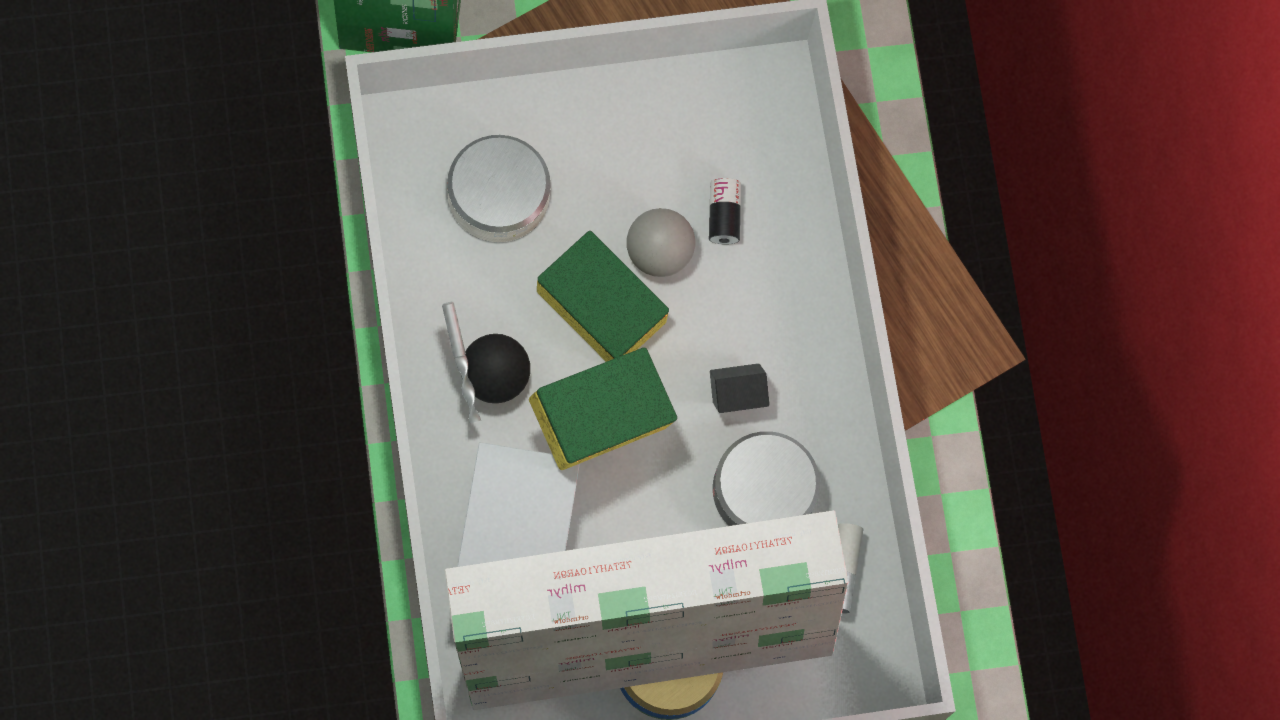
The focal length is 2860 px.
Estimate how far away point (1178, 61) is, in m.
2.562
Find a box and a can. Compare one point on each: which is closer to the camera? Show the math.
Box: pixel (648, 610), depth ≈ 205.1 cm
Can: pixel (765, 479), depth ≈ 230.0 cm
Comparison: 205.1 < 230.0
Closer: box
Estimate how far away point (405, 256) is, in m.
2.367
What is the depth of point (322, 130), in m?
3.316
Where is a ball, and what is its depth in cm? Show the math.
Location: (497, 368)
Edge pixels: (486, 335), (510, 399)
Apparent size = √((510 − 486)² + (399 − 335)²) = 68 px
True size ≈ 5.5 cm
Depth = focal length × true size ÷ apparent size = 2860 × 5.5 ÷ 68 = 231.3 cm
